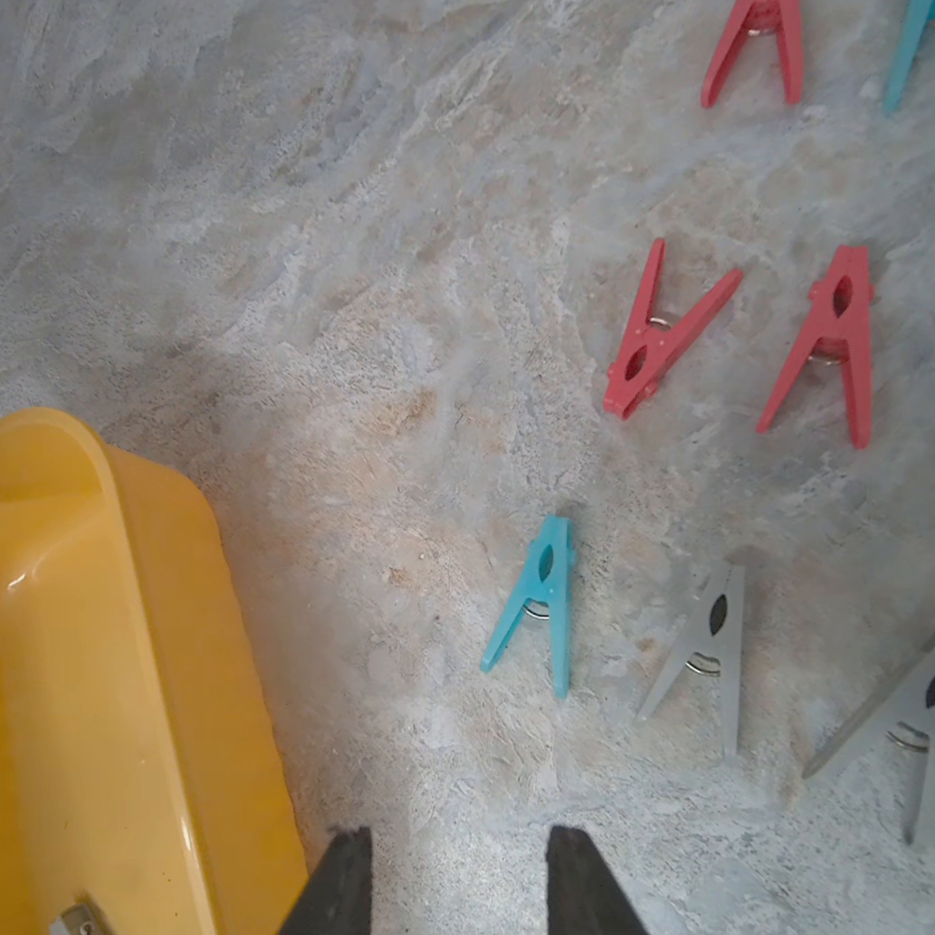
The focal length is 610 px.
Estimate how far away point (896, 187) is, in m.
0.188
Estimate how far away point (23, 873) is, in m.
0.271
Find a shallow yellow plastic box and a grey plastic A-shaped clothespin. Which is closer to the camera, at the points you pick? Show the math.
Shallow yellow plastic box: at (58, 759), depth ≈ 28.1 cm
Grey plastic A-shaped clothespin: at (910, 710), depth ≈ 16.3 cm
Compare the depths: 16.3 < 28.1
Answer: grey plastic A-shaped clothespin
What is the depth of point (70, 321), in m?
0.322
